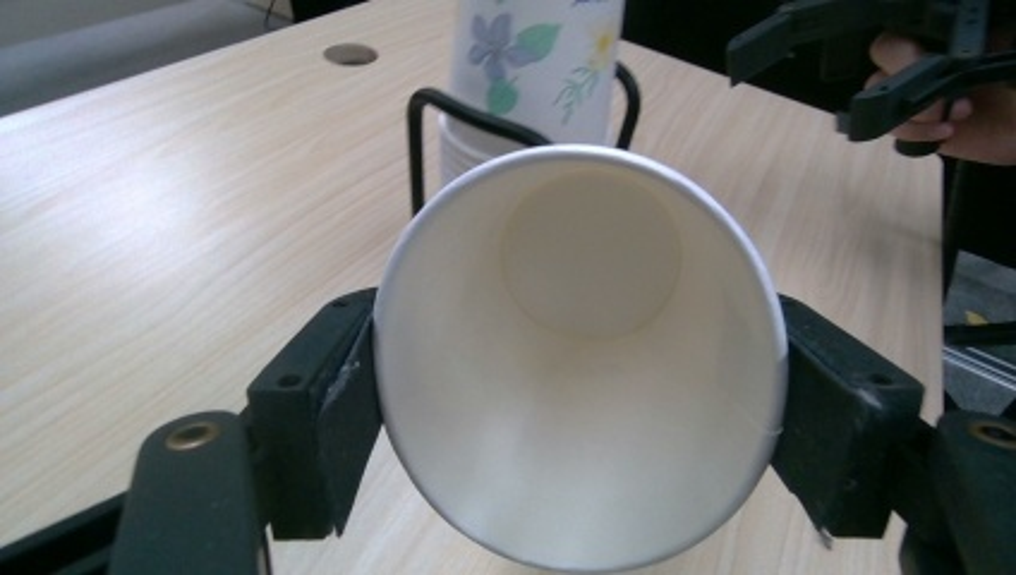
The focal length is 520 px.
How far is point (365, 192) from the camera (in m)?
0.350
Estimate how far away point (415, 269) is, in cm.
8.8
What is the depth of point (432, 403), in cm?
9.5
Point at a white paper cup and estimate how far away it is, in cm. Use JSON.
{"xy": [581, 341], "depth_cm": 13.2}
